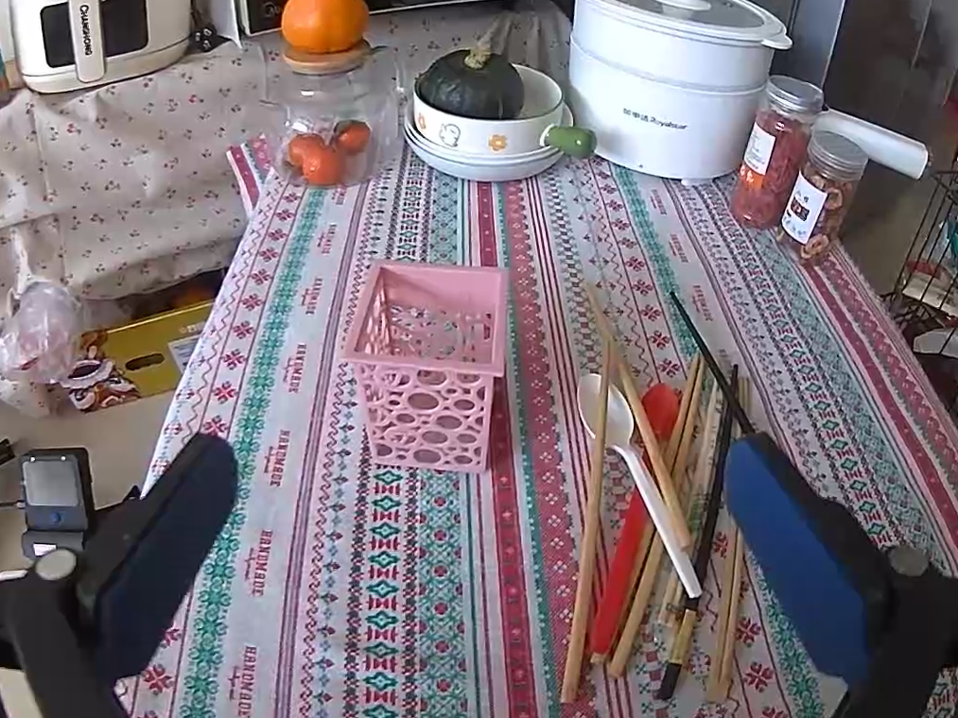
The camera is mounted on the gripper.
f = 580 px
- Which half of the picture would contain the white electric pot seen at column 670, row 61, left or right, after a flip that keeps the top and bottom edges where they are?
[A] right [B] left
- B
- Turning the picture 90 degrees anticlockwise into portrait, which half would hold the white electric pot seen at column 670, row 61, the top or bottom?
[A] top [B] bottom
- A
